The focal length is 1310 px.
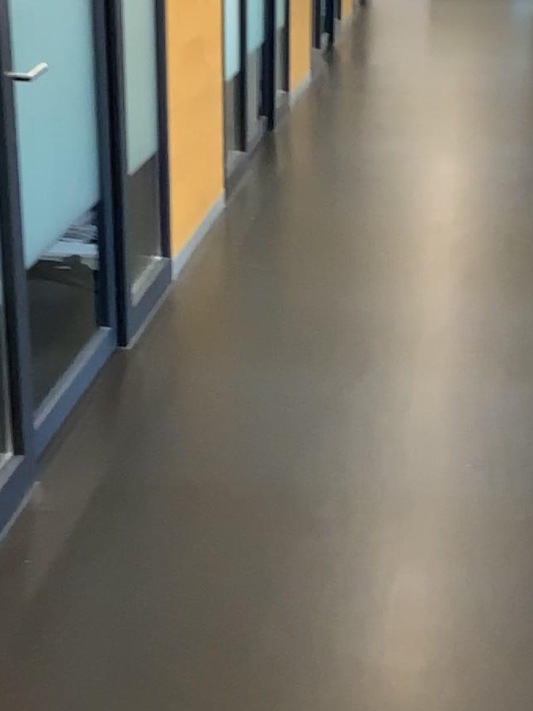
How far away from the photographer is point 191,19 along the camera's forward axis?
4.92 meters

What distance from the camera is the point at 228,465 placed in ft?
11.2

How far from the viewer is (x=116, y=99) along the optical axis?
3.94 meters

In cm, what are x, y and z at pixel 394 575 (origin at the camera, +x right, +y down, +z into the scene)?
(28, 48, 293)

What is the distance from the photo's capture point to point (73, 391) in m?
3.80

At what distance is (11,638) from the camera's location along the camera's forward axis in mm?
2716

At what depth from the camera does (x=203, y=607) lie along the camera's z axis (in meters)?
2.81

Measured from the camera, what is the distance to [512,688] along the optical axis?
2557mm

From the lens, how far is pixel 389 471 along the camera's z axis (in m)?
3.38

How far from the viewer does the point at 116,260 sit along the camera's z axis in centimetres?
409
